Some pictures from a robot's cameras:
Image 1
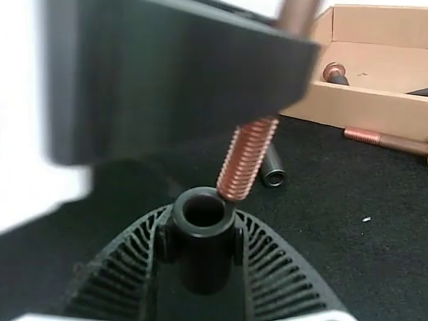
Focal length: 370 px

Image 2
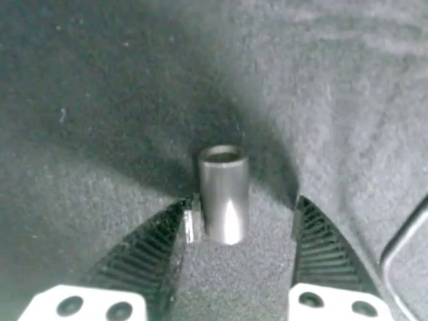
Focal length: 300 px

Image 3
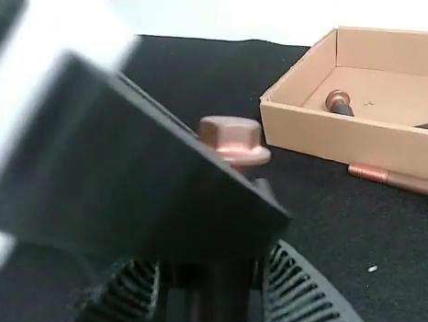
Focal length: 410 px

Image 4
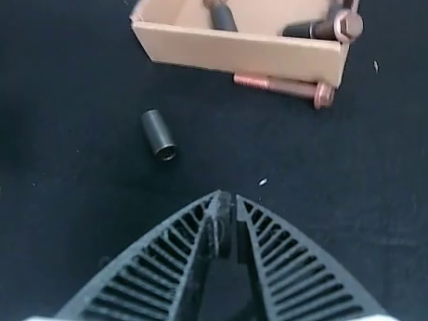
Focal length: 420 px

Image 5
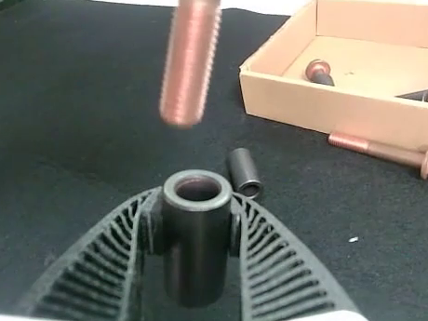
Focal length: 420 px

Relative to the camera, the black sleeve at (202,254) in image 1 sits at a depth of 12.1 centimeters.
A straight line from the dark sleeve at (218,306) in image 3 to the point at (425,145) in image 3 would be 19.8 centimeters long.
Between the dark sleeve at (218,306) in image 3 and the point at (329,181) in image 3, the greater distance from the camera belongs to the point at (329,181) in image 3.
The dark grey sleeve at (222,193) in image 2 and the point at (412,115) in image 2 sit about 7.4 centimeters from each other.
